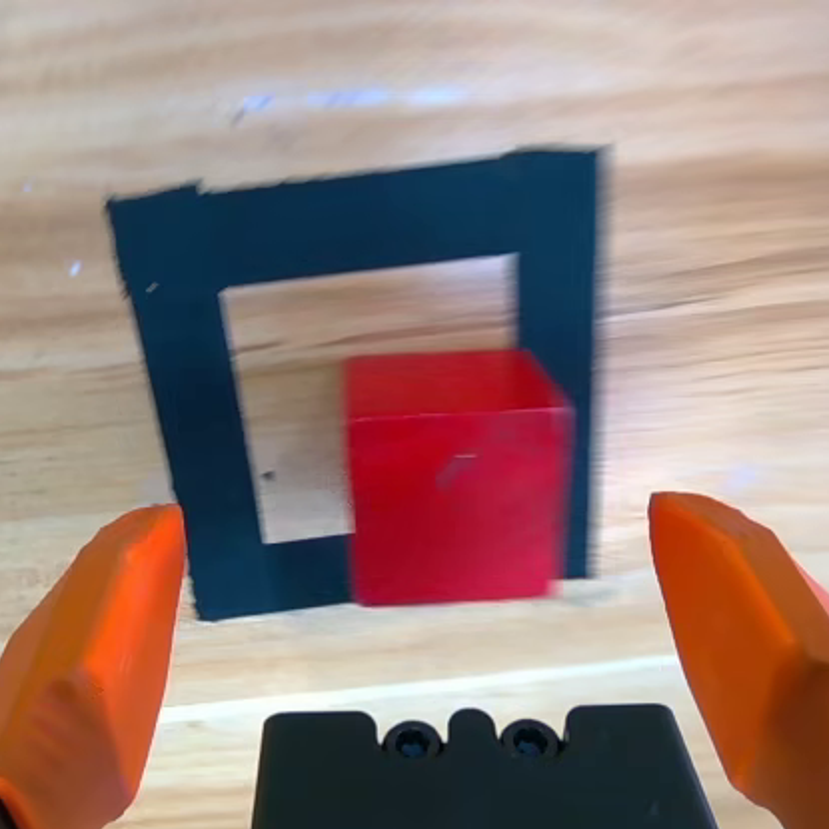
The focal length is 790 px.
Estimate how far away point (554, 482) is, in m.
0.145
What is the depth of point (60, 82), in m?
0.150
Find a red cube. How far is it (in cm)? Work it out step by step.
Pixel: (458, 438)
Edges: (350, 481), (568, 473)
Apparent size = sqrt((568 - 350)^2 + (481 - 473)^2) = 218 px
True size: about 4.0 cm
Depth = focal length * true size / apparent size = 790 * 4.0 / 218 = 14.5 cm
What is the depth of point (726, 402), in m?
0.183
